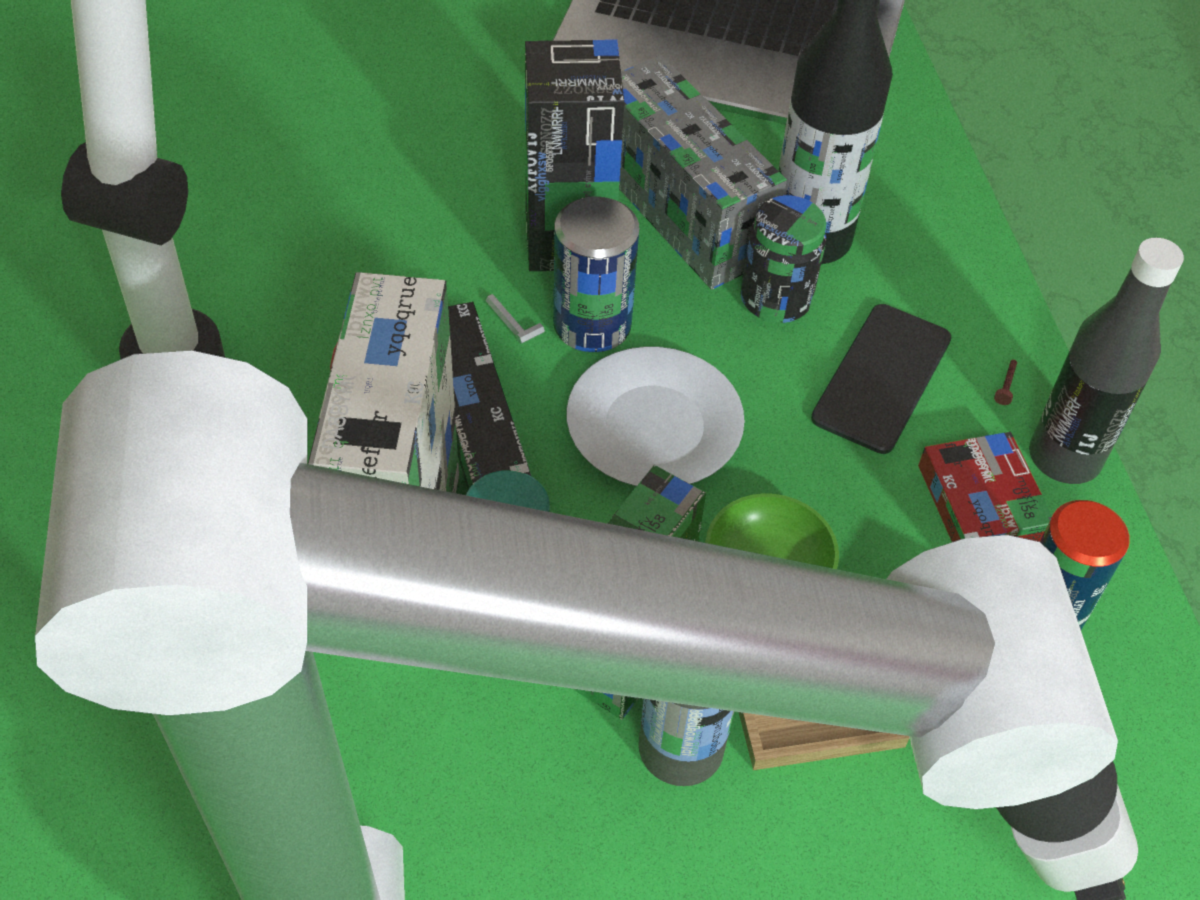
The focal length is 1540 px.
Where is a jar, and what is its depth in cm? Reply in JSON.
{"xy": [783, 259], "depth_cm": 124.3}
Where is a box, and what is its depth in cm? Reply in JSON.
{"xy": [984, 488], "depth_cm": 118.1}
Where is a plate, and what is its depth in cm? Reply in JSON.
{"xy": [655, 415], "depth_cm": 124.0}
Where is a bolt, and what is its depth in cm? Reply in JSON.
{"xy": [1004, 392], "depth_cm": 125.4}
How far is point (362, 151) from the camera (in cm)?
141.4
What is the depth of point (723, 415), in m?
1.233
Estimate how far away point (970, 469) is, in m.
1.191
